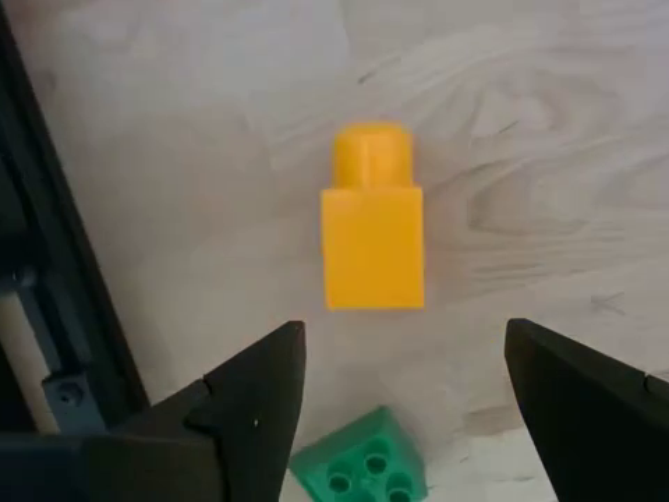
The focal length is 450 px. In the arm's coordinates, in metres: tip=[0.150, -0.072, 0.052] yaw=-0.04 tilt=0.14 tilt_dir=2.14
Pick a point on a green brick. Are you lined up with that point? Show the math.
Green brick: at (356, 462)
Going straight down, the gripper lands at: (401, 286)
Offset right in the image ≈ -0.017 m
Offset up in the image ≈ -0.076 m
Image right, in the arm's axes = (cos(yaw), sin(yaw)) = (cos(-0.04), sin(-0.04)) = (0.999, -0.040)
Image up, in the arm's axes = (-sin(yaw), cos(yaw)) = (0.040, 0.999)
Move = offset right · image right + offset up · image up = -0.017 · (0.999, -0.040) + (-0.076) · (0.040, 0.999) = (-0.020, -0.075) m
Goal = tip + move = (0.150, -0.072) + (-0.020, -0.075) = (0.130, -0.147) m
Distance to move = √((-0.020)² + (-0.075)²) = 0.078 m
Lined up (within 0.02 m)? 0.078 ≥ 0.02, so no
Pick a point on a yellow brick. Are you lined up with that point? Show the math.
Yellow brick: at (374, 230)
Going straight down, the gripper lands at: (401, 286)
Offset right in the image ≈ -0.010 m
Offset up in the image ≈ 0.018 m
Image right, in the arm's axes = (cos(yaw), sin(yaw)) = (cos(-0.04), sin(-0.04)) = (0.999, -0.040)
Image up, in the arm's axes = (-sin(yaw), cos(yaw)) = (0.040, 0.999)
Move = offset right · image right + offset up · image up = -0.010 · (0.999, -0.040) + 0.018 · (0.040, 0.999) = (-0.009, 0.018) m
Goal = tip + move = (0.150, -0.072) + (-0.009, 0.018) = (0.141, -0.054) m
Distance to move = √((-0.009)² + 0.018²) = 0.02012 m
Lined up (within 0.02 m)? 0.02012 ≥ 0.02, so no
